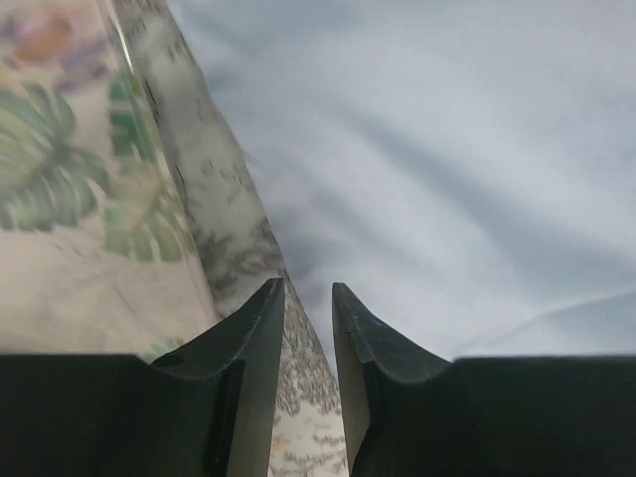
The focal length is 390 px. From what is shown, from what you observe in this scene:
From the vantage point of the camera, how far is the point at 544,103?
0.505ft

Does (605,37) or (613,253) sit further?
(613,253)

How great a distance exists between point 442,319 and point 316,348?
66 millimetres

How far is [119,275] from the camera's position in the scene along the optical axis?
0.585ft

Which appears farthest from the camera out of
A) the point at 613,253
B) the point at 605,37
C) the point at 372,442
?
the point at 613,253

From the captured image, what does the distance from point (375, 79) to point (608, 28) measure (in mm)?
87

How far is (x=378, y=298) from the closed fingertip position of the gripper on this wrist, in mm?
55

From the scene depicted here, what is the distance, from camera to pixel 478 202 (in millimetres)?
171

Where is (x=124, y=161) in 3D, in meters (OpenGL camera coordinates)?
(-0.075, 0.033, -0.157)

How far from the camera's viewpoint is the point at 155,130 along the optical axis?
15.6 cm

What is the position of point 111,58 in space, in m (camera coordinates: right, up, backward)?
(-0.073, 0.068, -0.142)

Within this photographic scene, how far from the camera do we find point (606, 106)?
0.155 metres

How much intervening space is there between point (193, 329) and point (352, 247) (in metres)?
0.088

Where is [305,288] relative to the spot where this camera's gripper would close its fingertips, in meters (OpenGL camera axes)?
(-0.001, -0.005, -0.040)

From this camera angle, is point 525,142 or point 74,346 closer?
point 525,142

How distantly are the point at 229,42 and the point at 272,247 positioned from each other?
86 millimetres

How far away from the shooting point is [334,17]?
141 millimetres

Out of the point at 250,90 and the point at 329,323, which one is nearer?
the point at 250,90

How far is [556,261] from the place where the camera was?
18.4 centimetres

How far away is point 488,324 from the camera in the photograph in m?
0.198

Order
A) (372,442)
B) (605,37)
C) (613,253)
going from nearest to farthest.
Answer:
(372,442) → (605,37) → (613,253)

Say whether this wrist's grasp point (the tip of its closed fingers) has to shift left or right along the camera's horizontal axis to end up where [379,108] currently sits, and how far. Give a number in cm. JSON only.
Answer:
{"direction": "right", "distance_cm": 2.9}

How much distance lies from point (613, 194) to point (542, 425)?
0.184 m

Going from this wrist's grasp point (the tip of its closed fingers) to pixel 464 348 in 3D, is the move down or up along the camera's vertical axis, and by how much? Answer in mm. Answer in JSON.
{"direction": "down", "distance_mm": 38}

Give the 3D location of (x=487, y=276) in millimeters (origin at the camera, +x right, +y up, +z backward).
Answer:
(85, -17, -187)

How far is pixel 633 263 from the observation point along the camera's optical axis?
18.4 centimetres

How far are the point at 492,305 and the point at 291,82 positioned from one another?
5.60 inches
